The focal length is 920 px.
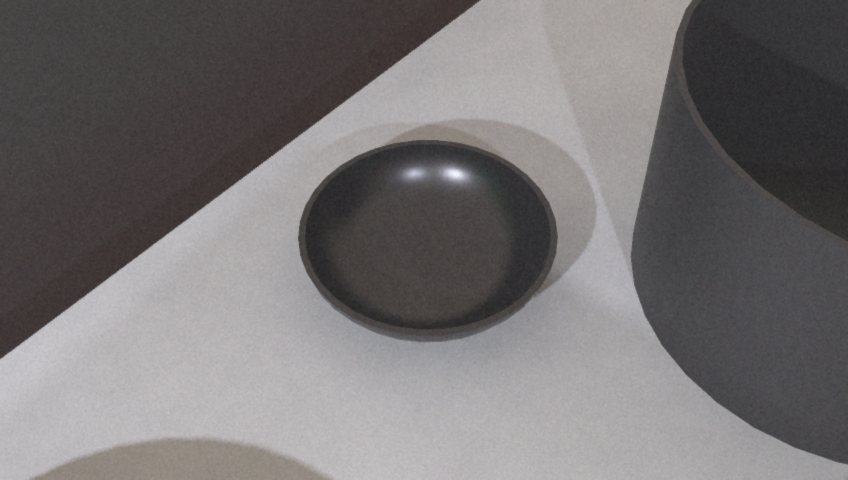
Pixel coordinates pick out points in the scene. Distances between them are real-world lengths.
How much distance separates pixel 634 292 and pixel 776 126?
0.13 metres

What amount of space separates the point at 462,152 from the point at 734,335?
156 millimetres

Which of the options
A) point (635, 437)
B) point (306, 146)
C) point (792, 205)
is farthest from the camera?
point (306, 146)

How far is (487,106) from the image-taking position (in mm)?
504

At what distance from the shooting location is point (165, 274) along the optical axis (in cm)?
42.8

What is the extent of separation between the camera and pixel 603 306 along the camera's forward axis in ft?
1.36

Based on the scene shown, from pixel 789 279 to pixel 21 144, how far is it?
0.33 metres

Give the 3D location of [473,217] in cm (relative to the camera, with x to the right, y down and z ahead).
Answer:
(2.4, -1.1, 44.3)

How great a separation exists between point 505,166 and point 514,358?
0.304 feet

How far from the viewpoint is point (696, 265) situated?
353 mm

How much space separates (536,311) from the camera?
414mm

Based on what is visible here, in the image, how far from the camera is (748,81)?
451 mm

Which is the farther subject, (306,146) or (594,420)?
(306,146)

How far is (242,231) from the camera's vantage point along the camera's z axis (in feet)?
1.46

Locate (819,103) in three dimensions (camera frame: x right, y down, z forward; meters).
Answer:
(0.200, -0.069, 0.469)

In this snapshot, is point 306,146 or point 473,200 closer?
point 473,200

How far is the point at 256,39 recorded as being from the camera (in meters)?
0.52
